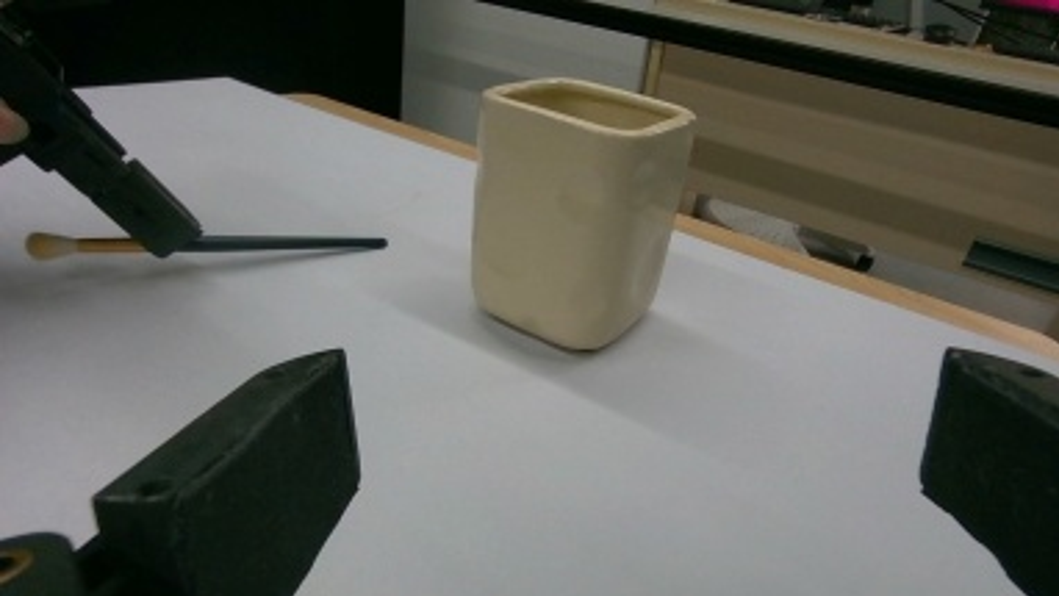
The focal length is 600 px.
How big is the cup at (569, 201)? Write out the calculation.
Physical span: about 12.9 cm
Edge pixels: (541, 336), (595, 84)
Span in the image = sqrt((595 - 541)^2 + (336 - 84)^2) = 258 px
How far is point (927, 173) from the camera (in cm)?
124.2
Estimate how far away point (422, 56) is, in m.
1.733
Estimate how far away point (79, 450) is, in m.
0.198
